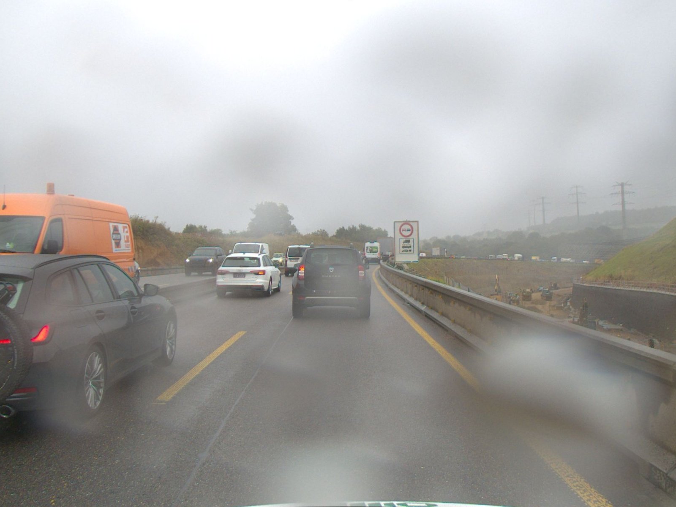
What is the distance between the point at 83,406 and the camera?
5.92 metres

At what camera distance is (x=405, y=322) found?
14790 millimetres

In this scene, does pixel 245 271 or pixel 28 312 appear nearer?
pixel 28 312

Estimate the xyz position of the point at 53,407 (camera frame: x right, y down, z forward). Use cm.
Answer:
(-218, 113, 526)

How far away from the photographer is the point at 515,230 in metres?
33.5

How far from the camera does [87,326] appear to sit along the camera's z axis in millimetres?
6080

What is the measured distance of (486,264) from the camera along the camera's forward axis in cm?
3388

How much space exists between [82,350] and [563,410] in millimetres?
4411

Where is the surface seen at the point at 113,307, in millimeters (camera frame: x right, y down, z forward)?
(-2236, 512, 6832)

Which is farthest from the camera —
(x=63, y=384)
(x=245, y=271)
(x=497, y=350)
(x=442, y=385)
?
(x=442, y=385)

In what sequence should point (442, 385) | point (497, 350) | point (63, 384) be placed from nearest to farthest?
point (63, 384) < point (497, 350) < point (442, 385)

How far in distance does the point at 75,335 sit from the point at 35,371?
0.84 m

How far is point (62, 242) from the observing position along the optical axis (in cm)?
1481

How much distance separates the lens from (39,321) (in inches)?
205

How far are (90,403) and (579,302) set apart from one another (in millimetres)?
4433

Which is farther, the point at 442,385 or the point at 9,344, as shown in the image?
the point at 442,385

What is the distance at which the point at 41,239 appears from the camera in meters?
15.0

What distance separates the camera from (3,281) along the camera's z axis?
191 inches

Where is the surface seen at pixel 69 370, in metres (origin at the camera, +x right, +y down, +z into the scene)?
(-2.03, 0.84, 5.19)

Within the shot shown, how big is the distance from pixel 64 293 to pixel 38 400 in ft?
2.51

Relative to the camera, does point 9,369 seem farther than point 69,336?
No

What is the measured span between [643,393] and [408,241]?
29.5 meters

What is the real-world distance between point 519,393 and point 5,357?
4.96 m
